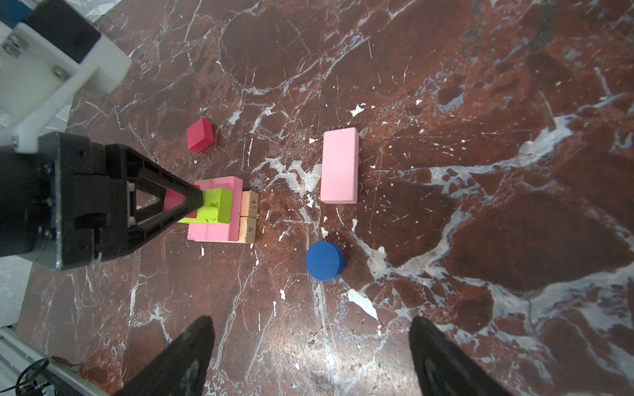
Query: I need the width of the red cube at 201,131.
Result: Around 1.5 inches
Query: Find the true width of the pink bar at 340,168.
Result: Around 1.2 inches
Query: whats closer to the camera the pink bar at 340,168 or the red cube at 201,131
Result: The pink bar
Query: How much jaw opening does the blue disc at 324,256 require?
Result: Around 1.3 inches
Query: Calculate the distance from the blue disc at 324,256 to the pink bar at 340,168.
Result: Around 2.8 inches
